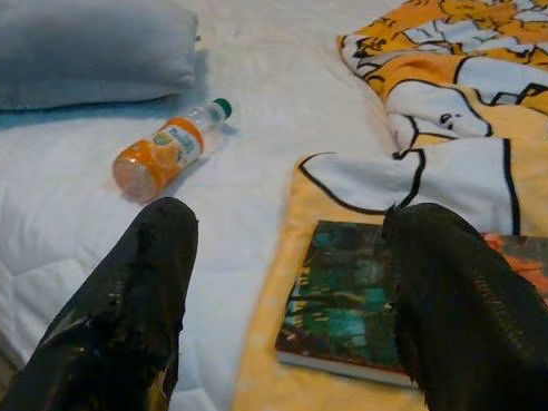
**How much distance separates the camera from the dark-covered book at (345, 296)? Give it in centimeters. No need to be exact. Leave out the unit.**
34

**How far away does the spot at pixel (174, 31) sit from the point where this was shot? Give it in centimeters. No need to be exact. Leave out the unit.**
59

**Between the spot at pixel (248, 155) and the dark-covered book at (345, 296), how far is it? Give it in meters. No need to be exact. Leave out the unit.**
0.24

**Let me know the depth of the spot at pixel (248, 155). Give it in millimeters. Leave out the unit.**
534

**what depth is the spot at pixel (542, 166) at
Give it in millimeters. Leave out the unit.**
384

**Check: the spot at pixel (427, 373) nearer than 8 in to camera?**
yes

